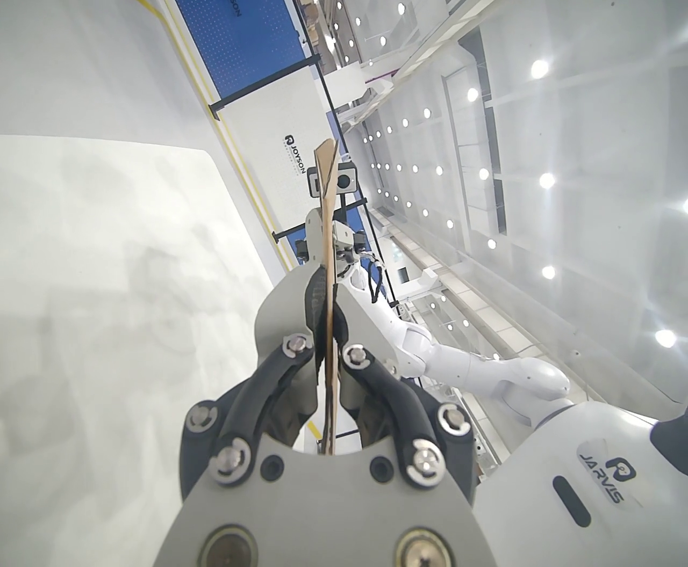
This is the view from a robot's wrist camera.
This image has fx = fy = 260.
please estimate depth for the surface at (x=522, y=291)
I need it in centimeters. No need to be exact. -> Close to 475 centimeters.
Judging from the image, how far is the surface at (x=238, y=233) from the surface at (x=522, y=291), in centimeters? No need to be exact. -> Estimated: 571 centimeters.
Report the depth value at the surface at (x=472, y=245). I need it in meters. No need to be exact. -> Roughly 5.68 meters.
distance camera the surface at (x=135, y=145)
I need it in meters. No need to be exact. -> Roughly 0.31 meters.
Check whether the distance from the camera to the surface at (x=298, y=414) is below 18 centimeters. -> Yep
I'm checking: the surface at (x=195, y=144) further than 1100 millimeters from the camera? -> Yep
